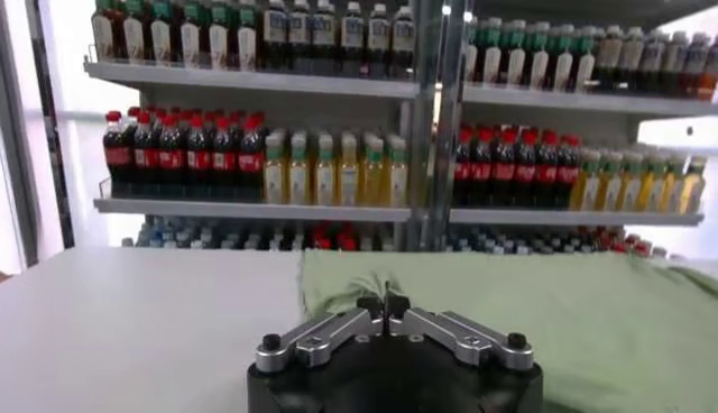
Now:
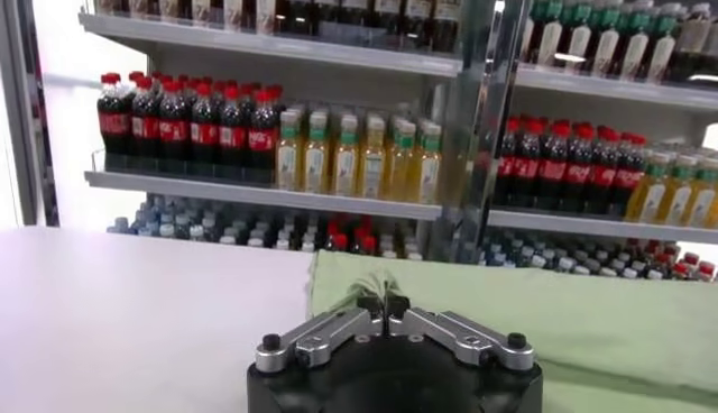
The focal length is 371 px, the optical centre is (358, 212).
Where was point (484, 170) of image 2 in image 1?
[443, 175]
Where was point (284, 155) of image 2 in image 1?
[271, 174]
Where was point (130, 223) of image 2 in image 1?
[135, 243]
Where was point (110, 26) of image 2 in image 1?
[112, 72]
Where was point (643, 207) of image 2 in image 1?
[583, 198]
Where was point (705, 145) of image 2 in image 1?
[639, 140]
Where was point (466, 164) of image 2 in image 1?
[427, 171]
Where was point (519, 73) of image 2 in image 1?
[467, 91]
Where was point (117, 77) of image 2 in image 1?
[118, 115]
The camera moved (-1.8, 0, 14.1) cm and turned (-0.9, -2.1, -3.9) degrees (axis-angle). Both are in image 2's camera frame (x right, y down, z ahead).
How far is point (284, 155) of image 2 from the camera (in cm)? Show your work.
Match in image 1: (271, 174)
Lens distortion: small
With the camera's turn undone = (271, 174) rotated by (0.9, 2.1, 3.9) degrees = (288, 163)
Parallax in y = 163 - 155 = 8 px, too small to triangulate
Estimated depth ≈ 91.8 cm
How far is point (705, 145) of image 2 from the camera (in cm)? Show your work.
Match in image 1: (639, 140)
Lens distortion: small
With the camera's turn undone = (639, 140) rotated by (0.9, 2.1, 3.9) degrees = (667, 152)
Parallax in x = 667 - 705 = -38 px
Pixels from centre = 667 - 358 = 309 px
Depth = (focal length · move right - pixels from centre · move ahead) / parallax = (371 · (-1.8) - 309 · 14.1) / (-38) = (-667.8 - 4356.9) / (-38) = -5024.7 / (-38) = 132.2 cm
